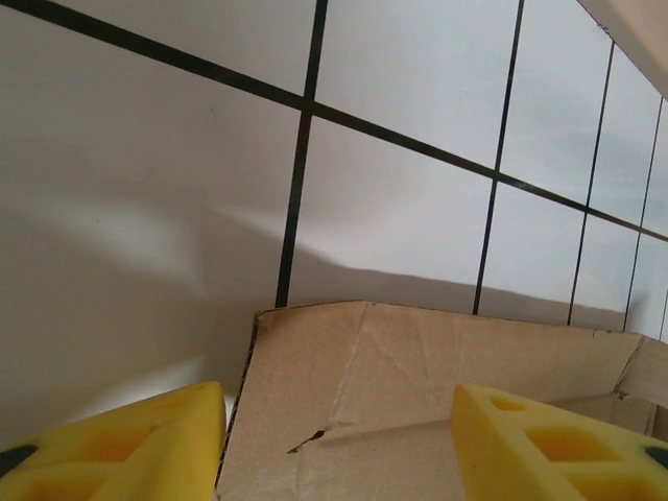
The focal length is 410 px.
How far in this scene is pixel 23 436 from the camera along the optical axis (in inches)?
3.37

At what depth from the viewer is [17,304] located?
0.08 meters

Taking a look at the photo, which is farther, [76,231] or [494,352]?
[494,352]

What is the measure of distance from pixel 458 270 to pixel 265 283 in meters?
0.09

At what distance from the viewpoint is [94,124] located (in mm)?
87

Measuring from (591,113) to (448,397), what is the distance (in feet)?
0.59

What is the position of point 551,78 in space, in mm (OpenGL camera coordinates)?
(107, 85, -199)

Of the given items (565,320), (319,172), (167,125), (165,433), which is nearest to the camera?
(165,433)

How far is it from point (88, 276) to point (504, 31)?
0.586ft

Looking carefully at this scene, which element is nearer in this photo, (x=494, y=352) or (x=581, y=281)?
(x=494, y=352)

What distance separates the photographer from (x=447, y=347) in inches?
6.52

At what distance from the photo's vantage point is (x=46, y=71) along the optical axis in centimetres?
8.1

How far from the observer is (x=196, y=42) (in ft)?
0.32

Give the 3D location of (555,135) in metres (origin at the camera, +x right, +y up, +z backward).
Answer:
(0.114, 0.060, -0.208)

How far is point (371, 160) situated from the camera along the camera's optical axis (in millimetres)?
135

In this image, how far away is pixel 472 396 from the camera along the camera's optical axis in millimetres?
83

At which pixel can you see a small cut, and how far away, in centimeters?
[306,438], 13.1 centimeters

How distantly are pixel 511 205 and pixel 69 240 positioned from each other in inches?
6.87
